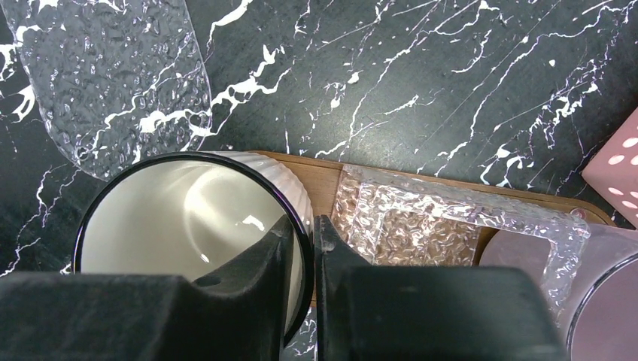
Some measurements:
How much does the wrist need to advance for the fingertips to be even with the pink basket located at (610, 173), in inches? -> approximately 2.4 inches
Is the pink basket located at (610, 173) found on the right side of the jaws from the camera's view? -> yes
